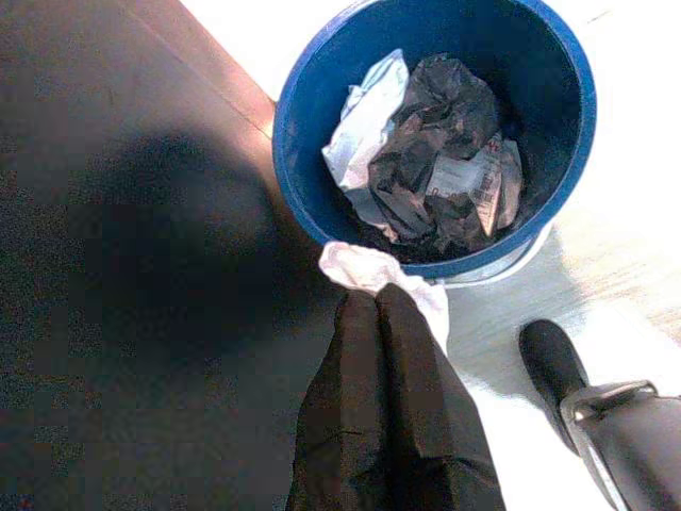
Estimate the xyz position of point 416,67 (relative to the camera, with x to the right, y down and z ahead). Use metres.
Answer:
(0.089, -0.230, 0.532)

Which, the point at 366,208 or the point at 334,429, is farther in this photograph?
the point at 366,208

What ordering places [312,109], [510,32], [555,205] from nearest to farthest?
[555,205]
[510,32]
[312,109]

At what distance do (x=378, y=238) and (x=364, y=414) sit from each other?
48.0 centimetres

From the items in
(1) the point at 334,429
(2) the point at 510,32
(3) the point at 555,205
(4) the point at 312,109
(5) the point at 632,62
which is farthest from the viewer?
(5) the point at 632,62

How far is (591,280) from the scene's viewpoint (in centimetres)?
57.8

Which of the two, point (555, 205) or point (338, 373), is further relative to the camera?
point (555, 205)

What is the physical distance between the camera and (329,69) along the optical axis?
0.50 metres

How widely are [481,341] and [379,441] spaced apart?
1.920 feet

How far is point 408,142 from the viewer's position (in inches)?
19.52

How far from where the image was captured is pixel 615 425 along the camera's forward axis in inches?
11.69

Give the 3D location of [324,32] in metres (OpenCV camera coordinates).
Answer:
(-0.022, -0.241, 0.469)

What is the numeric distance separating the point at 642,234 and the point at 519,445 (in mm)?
320

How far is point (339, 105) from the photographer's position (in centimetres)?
54.8

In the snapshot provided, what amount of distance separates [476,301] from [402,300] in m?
0.56

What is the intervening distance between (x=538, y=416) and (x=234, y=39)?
0.79 meters

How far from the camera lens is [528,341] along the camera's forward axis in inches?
23.01

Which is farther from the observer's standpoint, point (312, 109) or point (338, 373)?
point (312, 109)

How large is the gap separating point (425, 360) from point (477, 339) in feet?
1.89

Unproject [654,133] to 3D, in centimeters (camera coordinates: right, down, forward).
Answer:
(41.6, -16.2, 57.8)

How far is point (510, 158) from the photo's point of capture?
511 millimetres

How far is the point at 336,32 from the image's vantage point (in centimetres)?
47.1

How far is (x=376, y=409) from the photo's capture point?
2.60 inches
